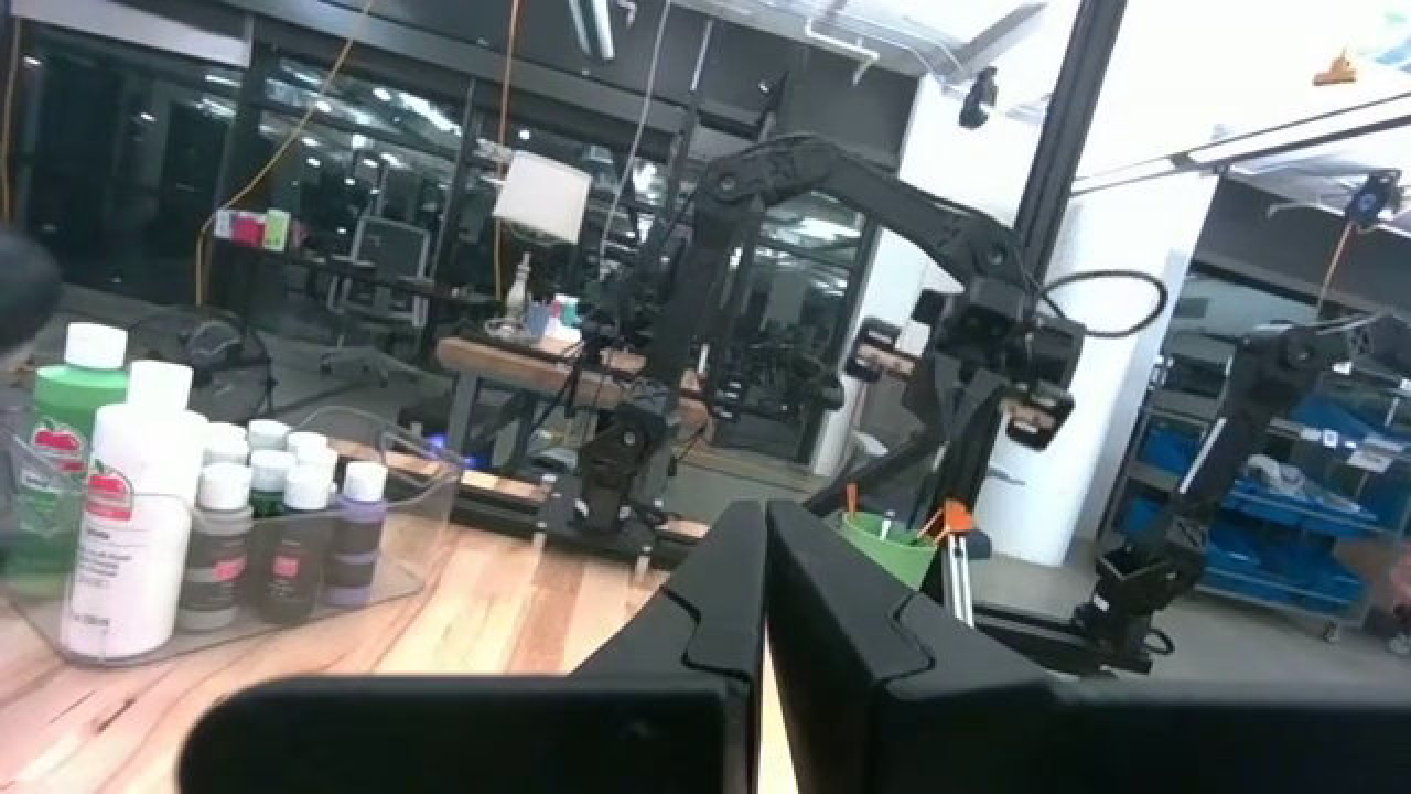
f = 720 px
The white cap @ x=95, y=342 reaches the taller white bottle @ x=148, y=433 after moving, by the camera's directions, 67 millimetres right, 52 millimetres down and 45 millimetres back.
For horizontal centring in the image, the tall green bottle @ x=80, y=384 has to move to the right.
